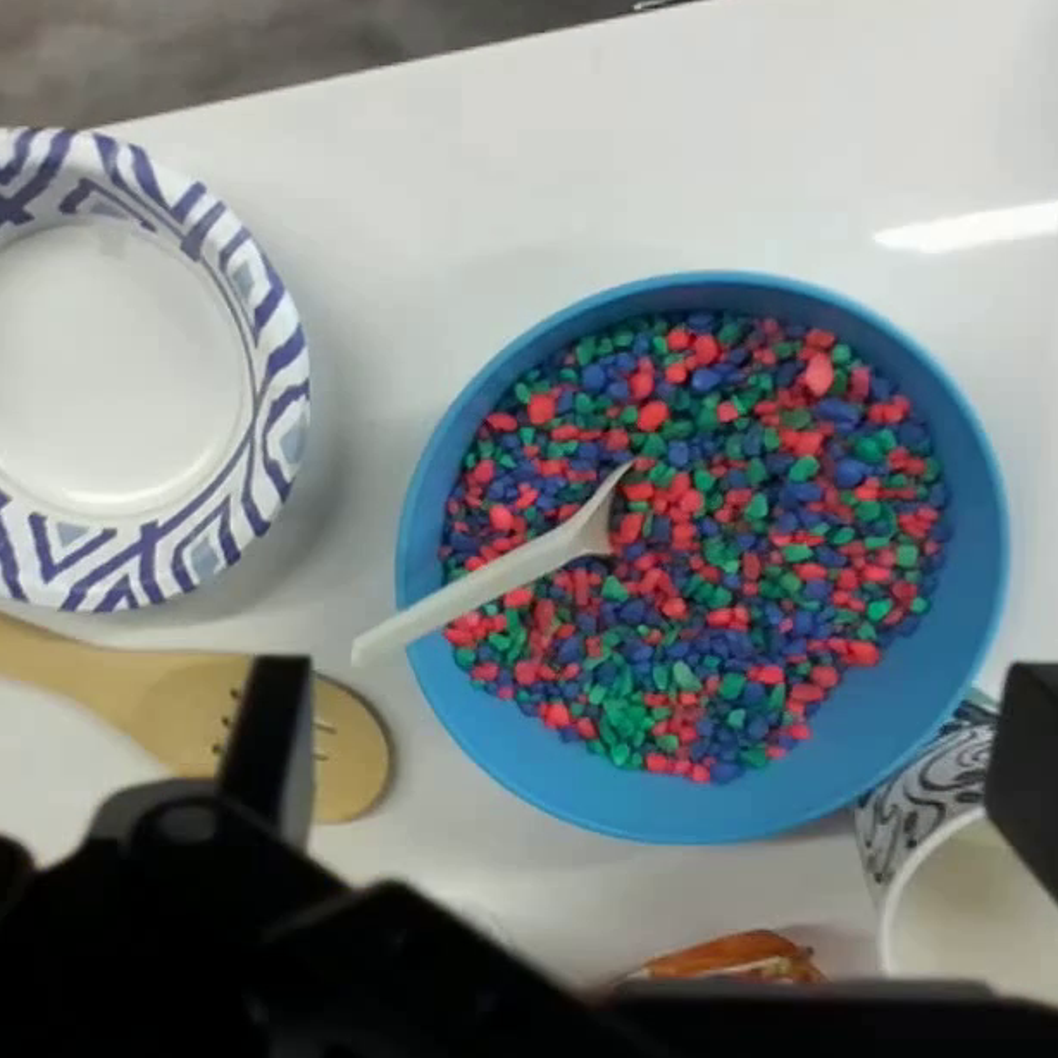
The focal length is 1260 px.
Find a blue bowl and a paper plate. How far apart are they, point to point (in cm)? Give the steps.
Blue bowl: at (893, 702), depth ≈ 38.7 cm
Paper plate: at (73, 383), depth ≈ 42.1 cm
Offset in the image plane ≈ 28.0 cm
Depth offset = 42.1 - 38.7 = 3.4 cm
Distance = √(offset in the image plane² + depth offset²) = √(28.0² + 3.4²) = 28.2 cm
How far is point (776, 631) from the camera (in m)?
0.396
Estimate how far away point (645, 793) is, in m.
0.405
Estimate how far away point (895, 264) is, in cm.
39.2
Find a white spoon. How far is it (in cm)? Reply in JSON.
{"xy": [579, 538], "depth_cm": 39.1}
